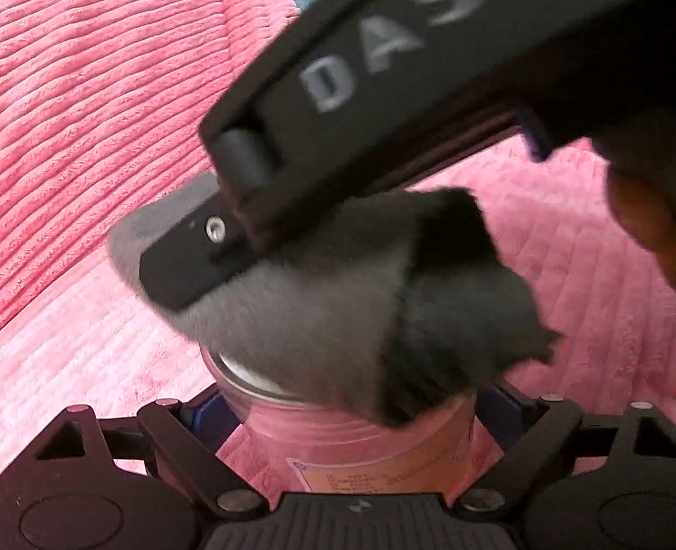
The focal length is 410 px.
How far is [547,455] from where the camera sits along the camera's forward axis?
68 mm

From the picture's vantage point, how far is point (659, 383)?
0.146m

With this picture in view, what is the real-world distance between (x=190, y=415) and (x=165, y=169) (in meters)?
0.437

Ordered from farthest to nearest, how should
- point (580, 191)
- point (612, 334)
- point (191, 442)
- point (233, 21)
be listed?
point (233, 21), point (580, 191), point (612, 334), point (191, 442)

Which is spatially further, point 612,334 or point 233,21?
point 233,21

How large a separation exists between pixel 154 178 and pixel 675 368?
0.517m

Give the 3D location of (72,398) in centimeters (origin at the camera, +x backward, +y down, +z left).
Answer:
(-22.6, 8.0, 17.8)

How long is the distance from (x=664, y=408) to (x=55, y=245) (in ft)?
1.633

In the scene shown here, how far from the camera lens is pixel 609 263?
219mm

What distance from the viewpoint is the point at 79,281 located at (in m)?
0.361

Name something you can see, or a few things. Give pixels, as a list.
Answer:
- container [362,436]
- grey cloth [339,309]

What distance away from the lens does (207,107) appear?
513 millimetres

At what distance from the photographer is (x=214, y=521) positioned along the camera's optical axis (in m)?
0.056

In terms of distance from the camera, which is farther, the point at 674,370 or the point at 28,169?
the point at 28,169

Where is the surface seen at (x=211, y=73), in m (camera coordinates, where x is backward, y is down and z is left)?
(-0.507, -0.277, 0.178)

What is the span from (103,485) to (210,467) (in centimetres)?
2.1

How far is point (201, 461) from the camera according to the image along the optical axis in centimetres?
7.2

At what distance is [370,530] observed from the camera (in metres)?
0.051
